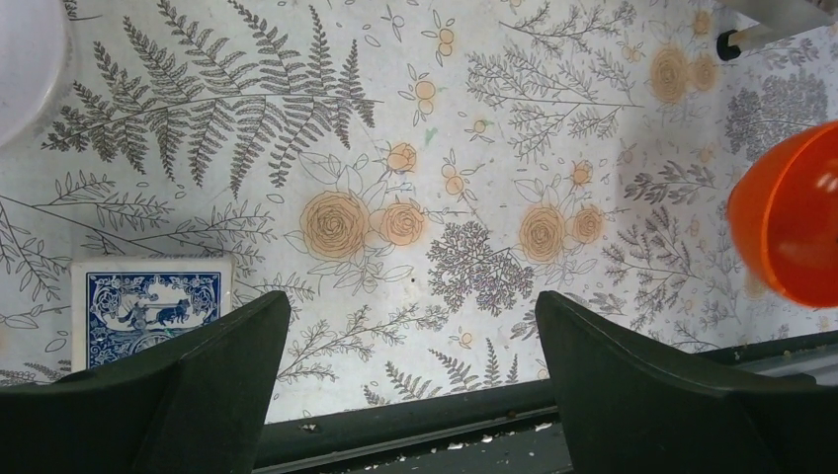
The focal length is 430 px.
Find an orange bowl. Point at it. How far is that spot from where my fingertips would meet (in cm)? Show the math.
Where the fingertips would meet: pixel (414, 295), depth ~ 14.9 cm
Orange bowl: pixel (790, 201), depth ~ 27.3 cm
Ahead = object depth - fingertip depth = 27.3 - 14.9 = 12.4 cm
Right of the fingertips ~ 24.2 cm
Down from the fingertips ~ -4.5 cm
Straight-line distance = sqrt(ahead**2 + right**2 + down**2) = sqrt(12.4**2 + 24.2**2 + (-4.5)**2) = 27.6 cm
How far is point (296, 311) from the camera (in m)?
0.241
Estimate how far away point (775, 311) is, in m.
0.419
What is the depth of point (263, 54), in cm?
22.2
